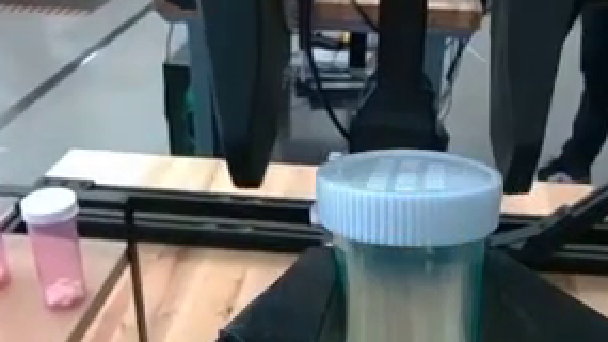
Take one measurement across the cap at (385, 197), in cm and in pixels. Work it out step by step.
Real size: about 2.7 cm
Endpoints: (316, 197), (500, 197)
Size in the image = 500 - 316 = 184 px
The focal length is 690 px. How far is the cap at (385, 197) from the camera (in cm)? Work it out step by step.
Distance = focal length * real size / size in the image = 690 * 2.7 / 184 = 10.1 cm
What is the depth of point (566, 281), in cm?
63.7
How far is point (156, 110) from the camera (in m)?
2.918
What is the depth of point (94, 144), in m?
2.613
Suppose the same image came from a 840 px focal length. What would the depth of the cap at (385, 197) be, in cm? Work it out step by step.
Distance = focal length * real size / size in the image = 840 * 2.7 / 184 = 12.3 cm
